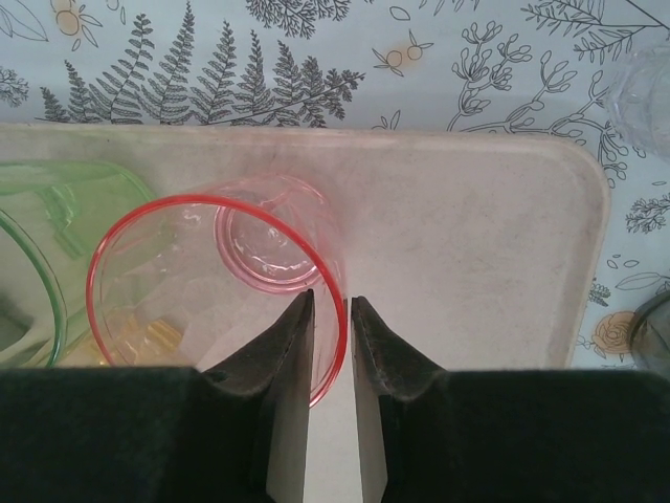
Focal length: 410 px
1. What's the distance from the claw tips to the green tumbler at column 59, row 204?
[A] 4 inches [B] 2 inches [C] 8 inches
[A]
